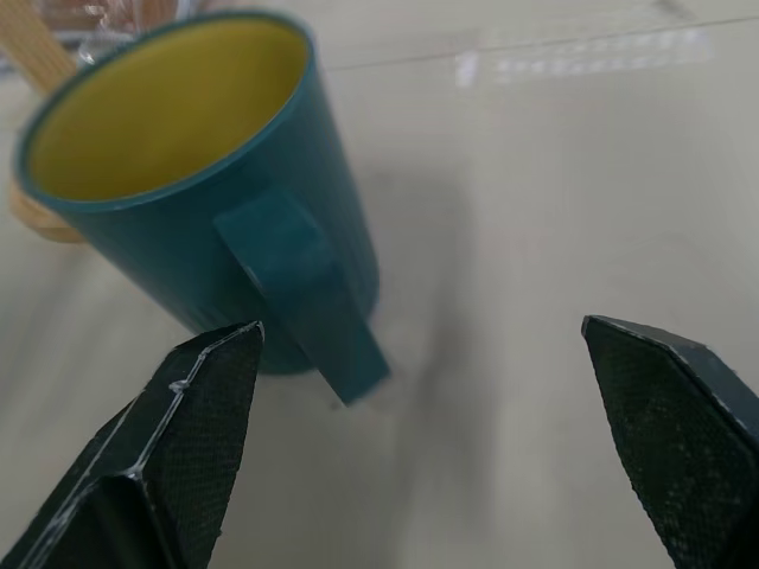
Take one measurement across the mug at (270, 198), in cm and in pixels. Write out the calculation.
Actual span ≈ 10.8 cm
Opposite edges: (103, 59), (377, 287)
Span in the image = √((377 − 103)² + (287 − 59)²) = 356 px
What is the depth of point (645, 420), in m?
0.078
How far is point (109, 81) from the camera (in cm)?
13.3
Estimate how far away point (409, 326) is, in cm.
15.9
